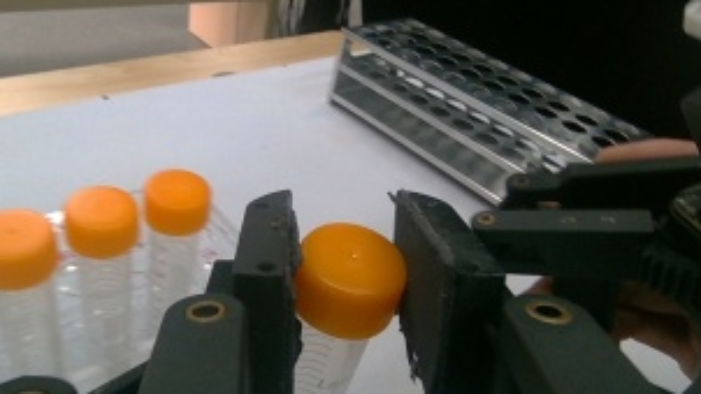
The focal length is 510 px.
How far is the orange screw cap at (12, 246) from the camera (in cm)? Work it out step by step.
True size ≈ 2.1 cm
Opposite edges: (4, 213), (23, 289)
Apparent size = √((23 - 4)² + (289 - 213)²) = 78 px
Distance = focal length × true size / apparent size = 510 × 2.1 / 78 = 13.7 cm
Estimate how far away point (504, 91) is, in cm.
39.3
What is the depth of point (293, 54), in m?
0.617
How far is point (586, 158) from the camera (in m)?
0.331
